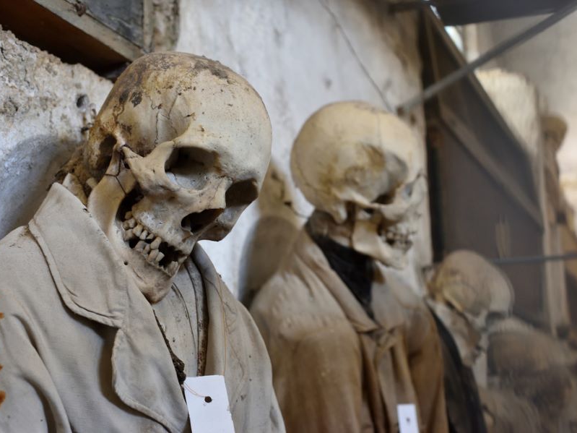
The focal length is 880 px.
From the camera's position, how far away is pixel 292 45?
8.16 ft

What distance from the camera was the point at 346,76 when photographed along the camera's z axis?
2.80m

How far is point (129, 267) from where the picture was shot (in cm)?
126

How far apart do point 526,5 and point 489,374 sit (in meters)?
1.28

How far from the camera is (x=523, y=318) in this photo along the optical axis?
2880 mm

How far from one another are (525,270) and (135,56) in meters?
1.97

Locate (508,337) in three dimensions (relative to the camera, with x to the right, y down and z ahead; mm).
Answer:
(677, 371, 2721)

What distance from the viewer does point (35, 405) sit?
3.58 feet

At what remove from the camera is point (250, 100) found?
1.34m

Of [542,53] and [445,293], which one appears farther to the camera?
[542,53]

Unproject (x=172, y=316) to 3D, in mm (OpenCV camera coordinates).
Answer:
(-179, 153, 1358)

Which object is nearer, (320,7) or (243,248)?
(243,248)

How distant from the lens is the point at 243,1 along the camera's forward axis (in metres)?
2.26

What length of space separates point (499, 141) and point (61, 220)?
8.27 ft

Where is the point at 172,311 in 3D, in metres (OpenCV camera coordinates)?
(-0.18, 0.15, 1.37)

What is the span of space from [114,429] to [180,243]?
0.28 m

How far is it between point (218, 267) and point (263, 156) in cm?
64

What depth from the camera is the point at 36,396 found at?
3.60 feet

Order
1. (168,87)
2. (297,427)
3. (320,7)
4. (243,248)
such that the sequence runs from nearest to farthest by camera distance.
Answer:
(168,87)
(297,427)
(243,248)
(320,7)

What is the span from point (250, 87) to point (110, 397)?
520mm

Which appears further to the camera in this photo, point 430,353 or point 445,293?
point 445,293

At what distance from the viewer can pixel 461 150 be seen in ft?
11.2

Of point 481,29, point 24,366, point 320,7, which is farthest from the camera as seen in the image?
point 481,29
